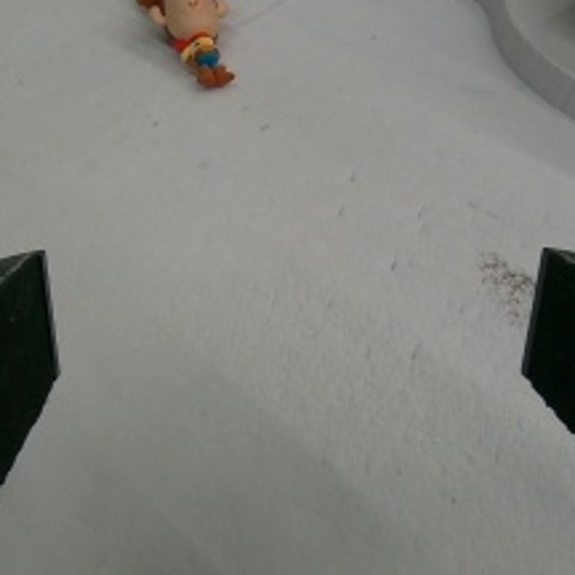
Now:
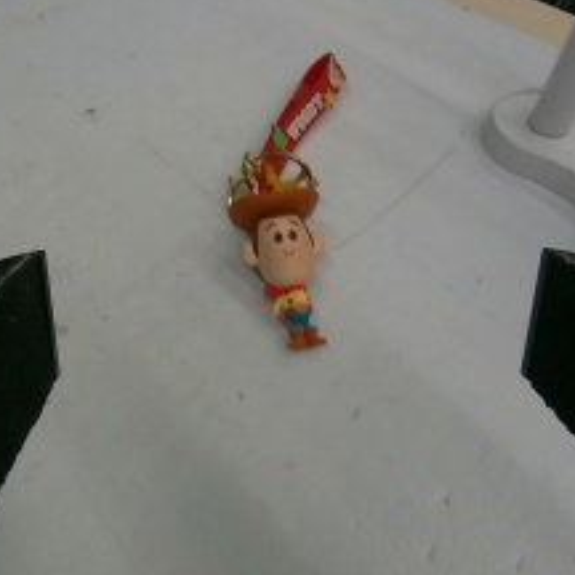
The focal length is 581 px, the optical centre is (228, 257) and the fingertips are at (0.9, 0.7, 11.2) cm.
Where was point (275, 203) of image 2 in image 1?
out of view
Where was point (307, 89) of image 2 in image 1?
out of view
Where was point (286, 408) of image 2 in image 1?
[199, 127]
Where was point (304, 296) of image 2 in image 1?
[211, 42]
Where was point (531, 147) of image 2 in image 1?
out of view
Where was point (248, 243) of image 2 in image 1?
[156, 10]
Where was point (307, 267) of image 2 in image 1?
[213, 21]
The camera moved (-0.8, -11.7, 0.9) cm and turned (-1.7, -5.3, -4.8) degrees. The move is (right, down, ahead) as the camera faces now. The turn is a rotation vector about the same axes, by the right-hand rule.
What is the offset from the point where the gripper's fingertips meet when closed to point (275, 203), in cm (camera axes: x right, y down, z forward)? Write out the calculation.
Same point in image 1: out of view, so can't triangulate
Estimated depth ≈ 24.9 cm
Right of the camera = (x - centre x) * depth / focal length = (275 - 228) * 24.9 / 581 = 2.0 cm
Down from the camera = (y - centre y) * depth / focal length = (203 - 257) * 24.9 / 581 = -2.3 cm
Offset = (right, down, depth) - fingertips = (2.0, -2.3, 24.9) - (0.9, 0.7, 11.2) = (1.1, -3.0, 13.7) cm
Between the fingers? no
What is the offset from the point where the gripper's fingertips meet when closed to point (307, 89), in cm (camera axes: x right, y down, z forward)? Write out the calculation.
Same point in image 1: out of view, so can't triangulate
Estimated depth ≈ 31.9 cm
Right of the camera = (x - centre x) * depth / focal length = (307 - 228) * 31.9 / 581 = 4.3 cm
Down from the camera = (y - centre y) * depth / focal length = (89 - 257) * 31.9 / 581 = -9.2 cm
Offset = (right, down, depth) - fingertips = (4.3, -9.2, 31.9) - (0.9, 0.7, 11.2) = (3.4, -9.9, 20.7) cm
Between the fingers? no
